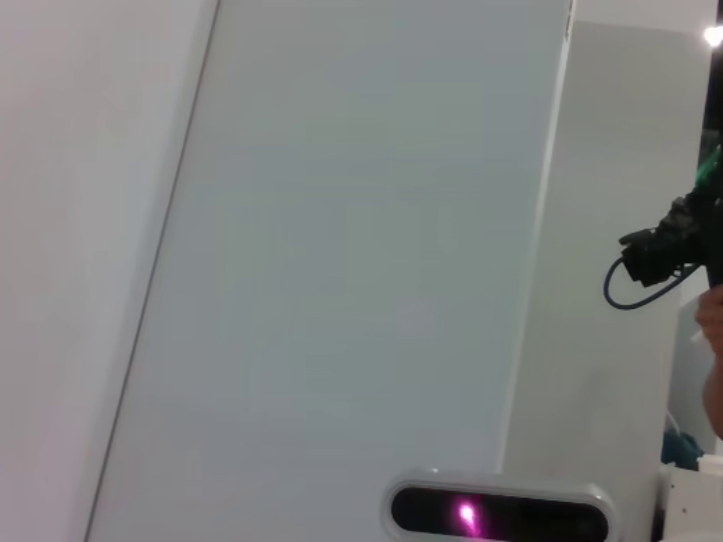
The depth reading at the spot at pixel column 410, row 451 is 81.1 centimeters.
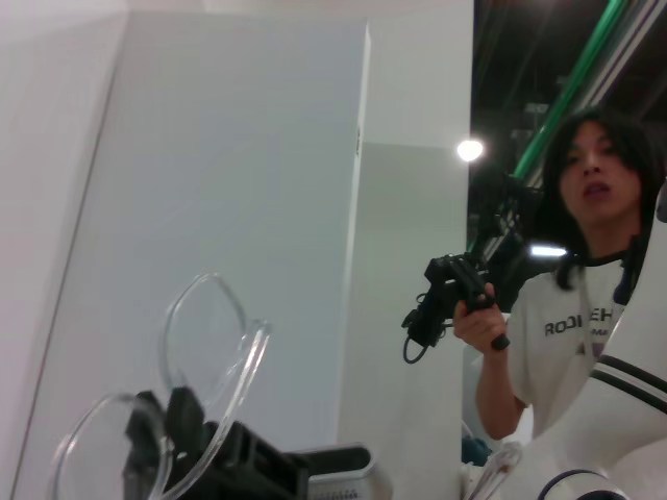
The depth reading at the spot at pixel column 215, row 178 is 89.6 centimeters.
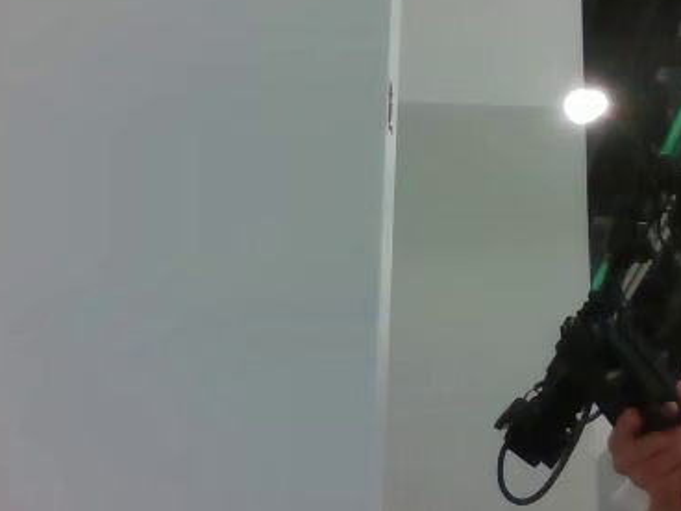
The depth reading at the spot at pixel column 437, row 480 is 166.8 centimeters.
